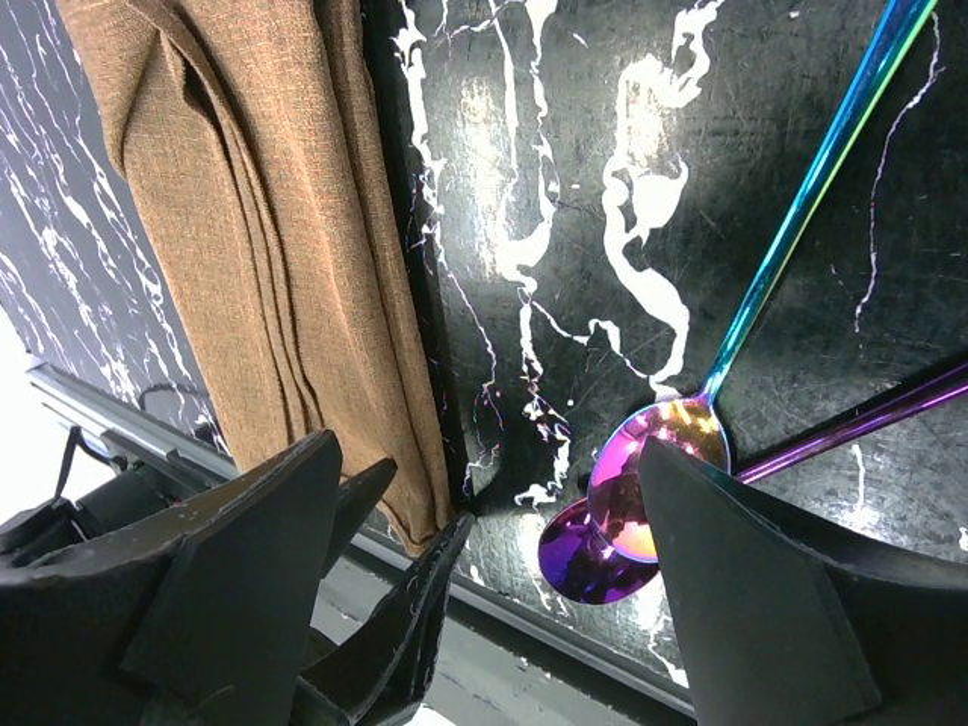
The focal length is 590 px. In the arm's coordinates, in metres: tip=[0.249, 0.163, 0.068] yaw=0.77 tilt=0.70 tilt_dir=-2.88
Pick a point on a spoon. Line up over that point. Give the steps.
Spoon: at (687, 422)
Where the gripper would land: (594, 351)
Error right in the image ≈ 0.034 m
Error up in the image ≈ -0.011 m
Image right, in the arm's axes = (cos(yaw), sin(yaw)) = (cos(0.77), sin(0.77)) = (0.718, 0.696)
Image up, in the arm's axes = (-sin(yaw), cos(yaw)) = (-0.696, 0.718)
Move = error right × image right + error up × image up = 0.034 × (0.718, 0.696) + (-0.011) × (-0.696, 0.718) = (0.032, 0.016) m
New position = tip + move = (0.249, 0.163) + (0.032, 0.016) = (0.281, 0.179) m
Distance to move = √(0.032² + 0.016²) = 0.036 m
Lined up before the move (within 0.02 m)? 0.036 ≥ 0.02, so no
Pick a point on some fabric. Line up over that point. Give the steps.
Fabric: at (236, 102)
Where the gripper would land: (594, 351)
Error right in the image ≈ -0.143 m
Error up in the image ≈ 0.066 m
Image right, in the arm's axes = (cos(yaw), sin(yaw)) = (cos(0.77), sin(0.77)) = (0.718, 0.696)
Image up, in the arm's axes = (-sin(yaw), cos(yaw)) = (-0.696, 0.718)
Move = error right × image right + error up × image up = -0.143 × (0.718, 0.696) + 0.066 × (-0.696, 0.718) = (-0.149, -0.052) m
New position = tip + move = (0.249, 0.163) + (-0.149, -0.052) = (0.100, 0.111) m
Distance to move = √((-0.149)² + (-0.052)²) = 0.158 m
Lined up before the move (within 0.02 m)? 0.158 ≥ 0.02, so no
